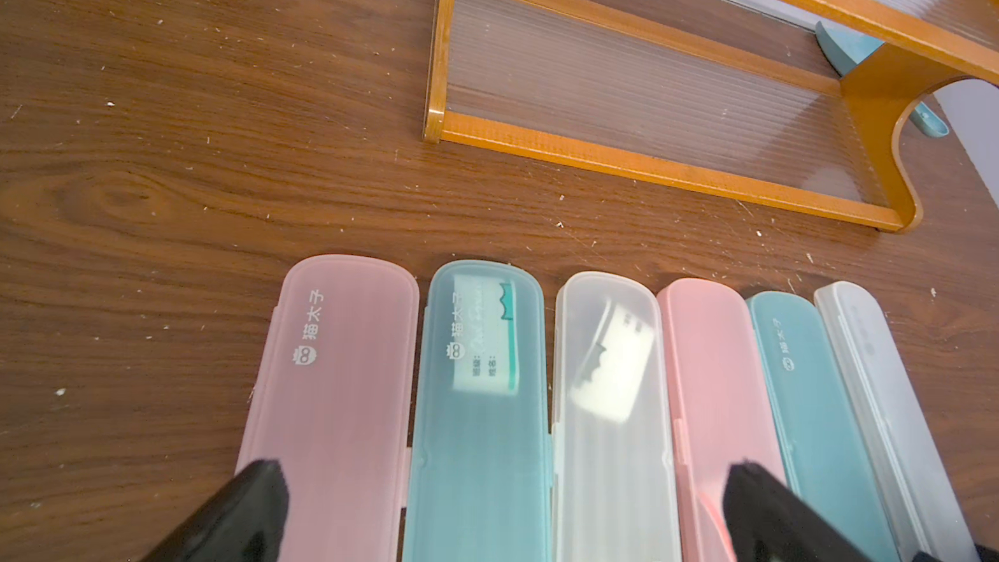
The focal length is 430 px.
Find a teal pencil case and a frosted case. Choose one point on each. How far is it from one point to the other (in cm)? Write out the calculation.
Teal pencil case: at (477, 527), depth ≈ 21.4 cm
Frosted case: at (613, 499), depth ≈ 24.2 cm
Gap in the image plane ≈ 7.4 cm
Depth gap = 24.2 - 21.4 = 2.8 cm
Total distance = √(gap in the image plane² + depth gap²) = √(7.4² + 2.8²) = 7.9 cm
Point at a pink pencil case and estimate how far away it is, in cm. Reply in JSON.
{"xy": [333, 387], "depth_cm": 22.0}
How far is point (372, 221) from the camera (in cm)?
28.5
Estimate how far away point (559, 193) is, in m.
0.346
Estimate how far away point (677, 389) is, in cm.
28.3
